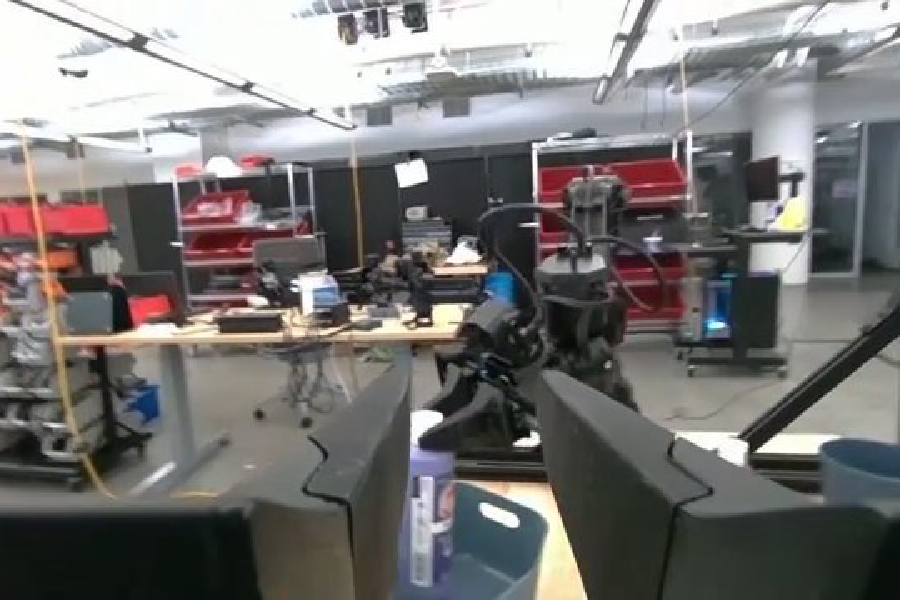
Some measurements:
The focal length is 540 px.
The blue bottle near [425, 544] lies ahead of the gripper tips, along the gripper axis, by 0.27 m.
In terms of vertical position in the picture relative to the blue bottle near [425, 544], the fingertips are further up.
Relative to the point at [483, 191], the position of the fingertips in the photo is lower.
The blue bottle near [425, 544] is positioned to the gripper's left.
